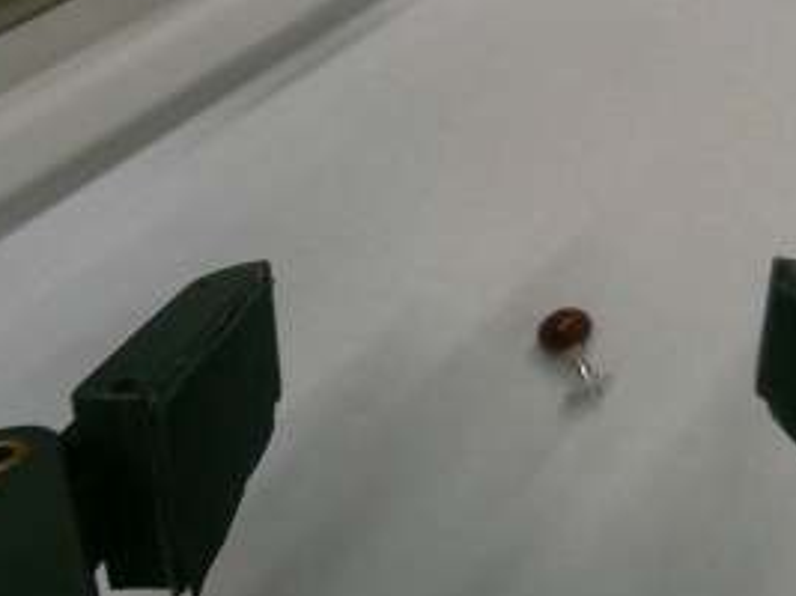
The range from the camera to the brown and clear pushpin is 5.2 inches.
